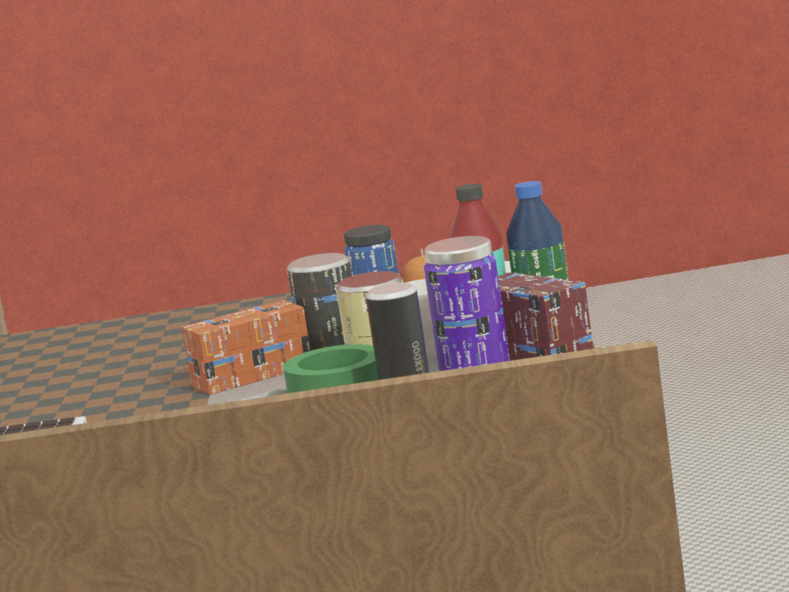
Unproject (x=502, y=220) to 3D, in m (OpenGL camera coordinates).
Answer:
(0.316, 0.222, -5.735)

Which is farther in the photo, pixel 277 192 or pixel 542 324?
pixel 277 192

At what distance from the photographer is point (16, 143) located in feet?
18.20

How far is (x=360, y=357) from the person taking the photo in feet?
6.94

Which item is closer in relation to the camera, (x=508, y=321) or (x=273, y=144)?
(x=508, y=321)

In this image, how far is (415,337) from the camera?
198.8 centimetres

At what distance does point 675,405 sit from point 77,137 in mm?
1955

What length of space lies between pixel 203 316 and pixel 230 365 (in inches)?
14.66

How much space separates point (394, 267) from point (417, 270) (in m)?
0.03

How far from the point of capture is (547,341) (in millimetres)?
2102

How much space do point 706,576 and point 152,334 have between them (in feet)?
4.88

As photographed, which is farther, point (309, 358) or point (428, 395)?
point (309, 358)

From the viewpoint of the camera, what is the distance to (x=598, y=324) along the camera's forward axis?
539.1 cm

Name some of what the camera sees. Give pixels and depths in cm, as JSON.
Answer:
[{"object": "jar", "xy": [465, 303], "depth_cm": 205.4}, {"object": "box", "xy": [244, 346], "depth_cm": 221.3}]

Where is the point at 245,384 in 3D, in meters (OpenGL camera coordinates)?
(-0.169, -0.100, -2.220)

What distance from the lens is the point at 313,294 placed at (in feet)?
7.41

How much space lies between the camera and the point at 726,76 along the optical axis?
18.714ft

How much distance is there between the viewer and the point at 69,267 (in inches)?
222.16
